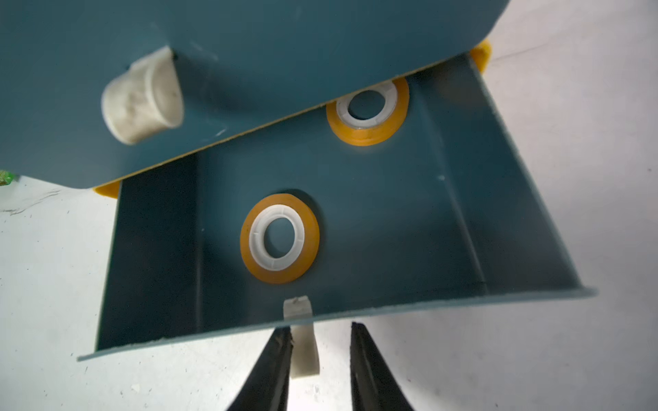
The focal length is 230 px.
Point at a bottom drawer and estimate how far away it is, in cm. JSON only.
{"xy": [437, 232], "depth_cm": 12.5}
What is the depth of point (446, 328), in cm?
12.1
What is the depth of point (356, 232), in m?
0.139
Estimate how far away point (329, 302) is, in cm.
13.5
